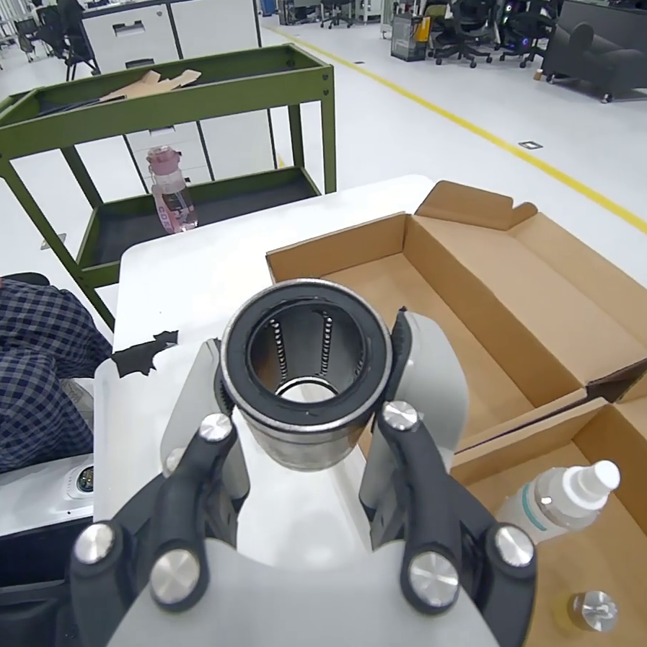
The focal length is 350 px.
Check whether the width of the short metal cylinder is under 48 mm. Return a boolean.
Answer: True
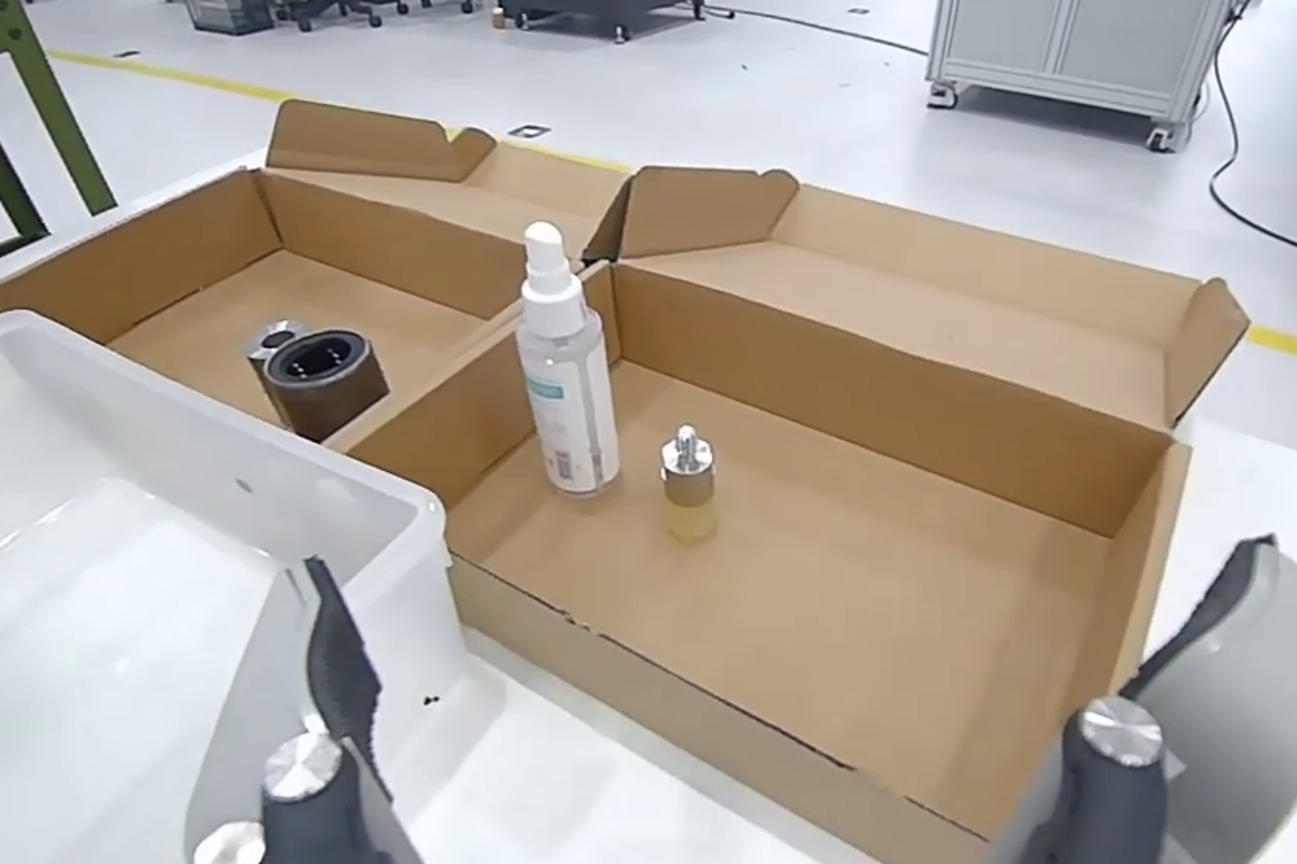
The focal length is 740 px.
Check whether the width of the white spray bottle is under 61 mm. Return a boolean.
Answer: True
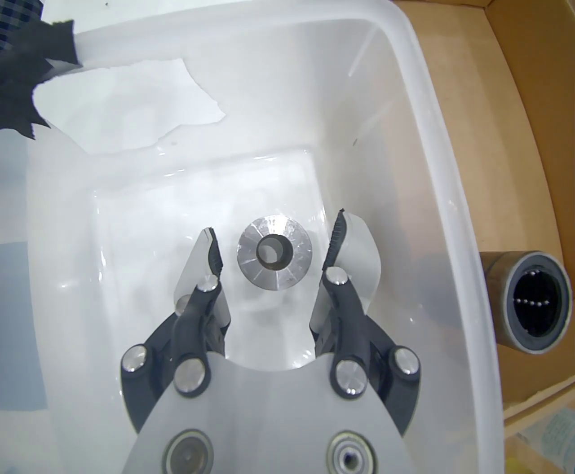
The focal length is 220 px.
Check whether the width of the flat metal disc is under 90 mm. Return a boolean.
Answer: True
